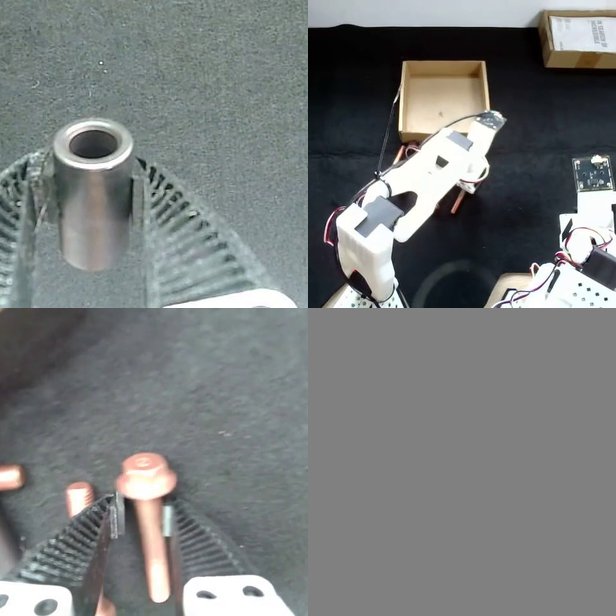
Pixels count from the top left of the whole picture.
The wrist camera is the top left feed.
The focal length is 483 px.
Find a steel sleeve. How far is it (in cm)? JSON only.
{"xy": [92, 214], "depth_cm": 11.8}
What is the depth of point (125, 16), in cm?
22.5
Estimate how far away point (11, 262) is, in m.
0.09
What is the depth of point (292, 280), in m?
0.24
